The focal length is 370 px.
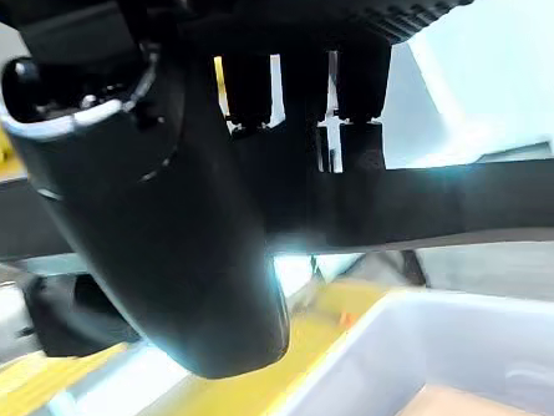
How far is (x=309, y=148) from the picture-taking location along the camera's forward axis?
10.1 cm

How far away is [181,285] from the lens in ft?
0.229

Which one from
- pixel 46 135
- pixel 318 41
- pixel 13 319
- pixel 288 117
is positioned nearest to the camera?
pixel 46 135

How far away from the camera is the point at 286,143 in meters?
0.100

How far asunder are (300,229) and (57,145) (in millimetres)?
58

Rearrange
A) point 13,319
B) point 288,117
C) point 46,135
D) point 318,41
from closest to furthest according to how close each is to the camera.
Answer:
point 46,135 < point 318,41 < point 288,117 < point 13,319

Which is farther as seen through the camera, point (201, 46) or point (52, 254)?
point (52, 254)

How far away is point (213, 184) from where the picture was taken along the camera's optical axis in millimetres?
63

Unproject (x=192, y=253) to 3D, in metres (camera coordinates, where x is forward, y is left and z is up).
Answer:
(0.067, 0.015, -0.008)

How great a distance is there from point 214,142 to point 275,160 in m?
0.038

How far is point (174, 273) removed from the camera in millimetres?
69

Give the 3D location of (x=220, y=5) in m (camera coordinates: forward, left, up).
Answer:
(0.053, 0.008, 0.030)

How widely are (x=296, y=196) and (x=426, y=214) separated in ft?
0.105

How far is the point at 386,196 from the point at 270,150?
3.2 cm

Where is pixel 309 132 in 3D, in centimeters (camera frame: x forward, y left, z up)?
(10.3, -0.9, 2.1)

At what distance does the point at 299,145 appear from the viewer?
101mm

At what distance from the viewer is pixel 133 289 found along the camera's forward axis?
0.069 metres

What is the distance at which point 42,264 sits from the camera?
117 mm

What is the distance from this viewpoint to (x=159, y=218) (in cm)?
6.2

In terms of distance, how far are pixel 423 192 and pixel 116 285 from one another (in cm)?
7.3

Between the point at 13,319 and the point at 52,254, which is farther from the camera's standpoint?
the point at 13,319

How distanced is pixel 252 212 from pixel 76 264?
0.071 m

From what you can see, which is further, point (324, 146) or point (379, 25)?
point (324, 146)
